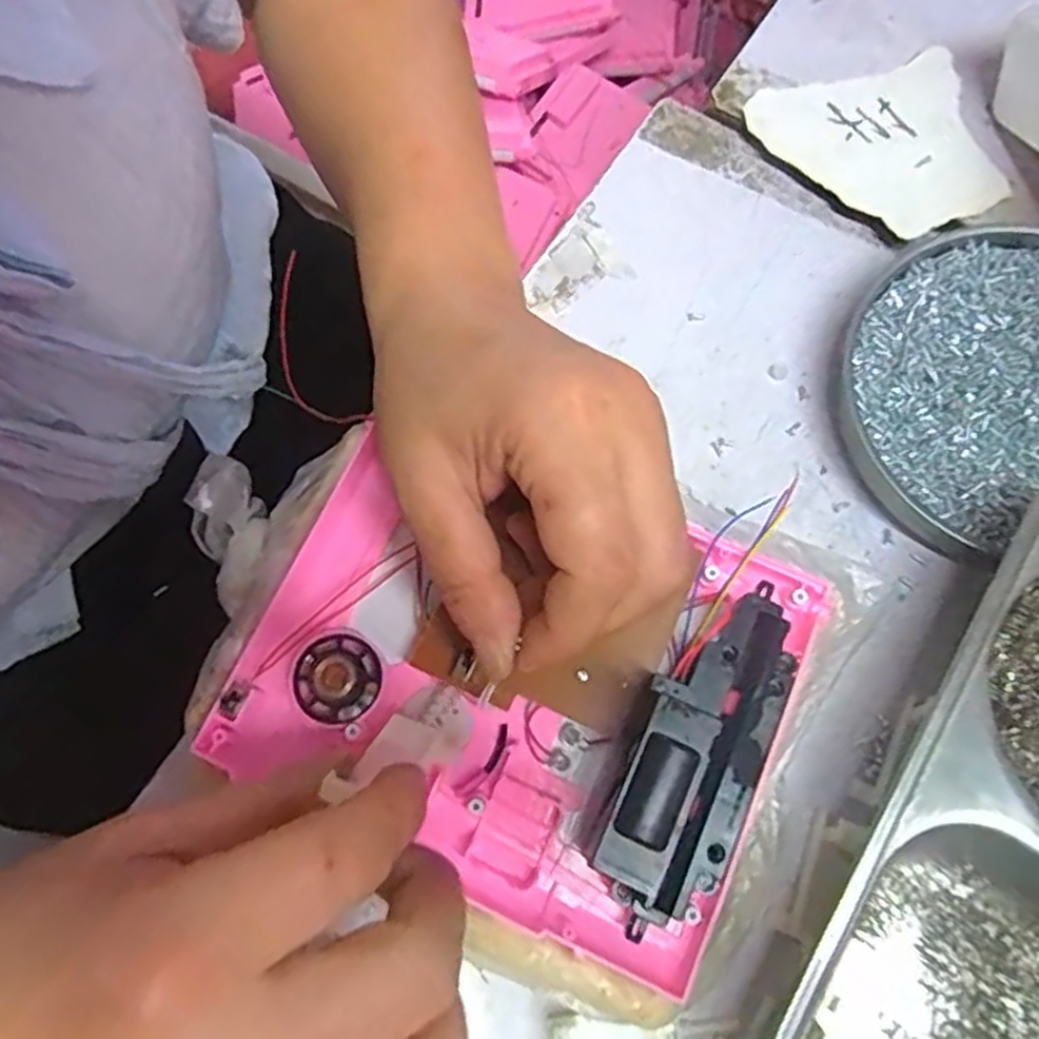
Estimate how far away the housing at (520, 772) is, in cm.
24.1
